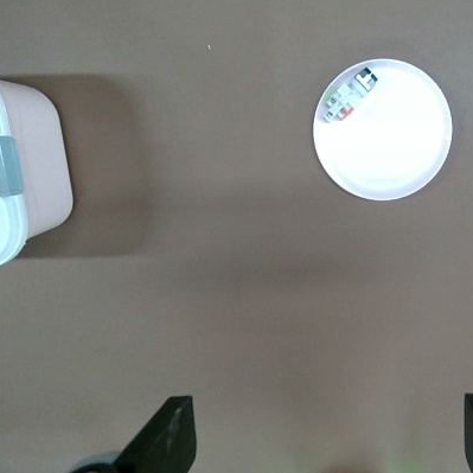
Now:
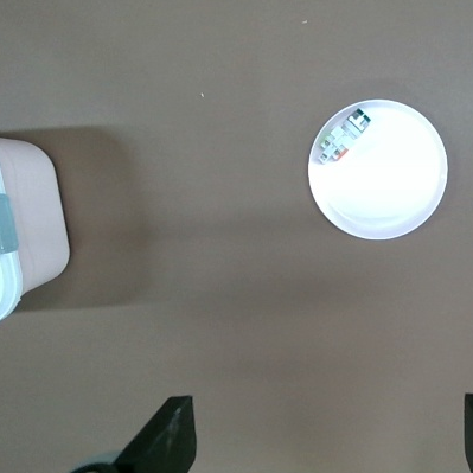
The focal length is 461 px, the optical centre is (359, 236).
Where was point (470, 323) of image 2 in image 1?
[465, 286]
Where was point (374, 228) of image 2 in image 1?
[376, 188]
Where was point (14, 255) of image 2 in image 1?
[20, 198]
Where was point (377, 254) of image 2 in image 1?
[378, 215]
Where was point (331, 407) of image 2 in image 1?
[326, 362]
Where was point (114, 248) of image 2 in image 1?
[117, 198]
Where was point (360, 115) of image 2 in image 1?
[368, 74]
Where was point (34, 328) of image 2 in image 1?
[38, 275]
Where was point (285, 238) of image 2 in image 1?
[287, 195]
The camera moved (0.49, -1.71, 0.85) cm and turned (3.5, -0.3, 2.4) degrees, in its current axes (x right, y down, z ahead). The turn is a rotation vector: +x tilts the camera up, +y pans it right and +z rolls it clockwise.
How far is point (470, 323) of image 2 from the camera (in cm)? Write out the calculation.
Match in image 1: (465, 286)
Lens distortion: small
With the camera's turn undone = (465, 286) rotated by (-3.5, 0.3, -2.4) degrees = (471, 310)
Shift in y = 310 - 323 = -13 px
Pixels from centre = 310 - 236 = 74 px
Depth = (focal length × move down - pixels from centre × move ahead) / shift = (461 × (-1.71) - 74 × 0.85) / (-13) = (-788.31 - 62.9) / (-13) = -851.21 / (-13) = 65.5 cm
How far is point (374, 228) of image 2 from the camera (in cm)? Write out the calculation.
Match in image 1: (376, 188)
Lens distortion: small
With the camera's turn undone = (376, 188) rotated by (-3.5, 0.3, -2.4) degrees = (377, 216)
Shift in y = 216 - 228 = -12 px
Pixels from centre = 216 - 236 = -20 px
Depth = (focal length × move down - pixels from centre × move ahead) / shift = (461 × (-1.71) - (-20) × 0.85) / (-12) = (-788.31 - (-17)) / (-12) = -771.31 / (-12) = 64.3 cm
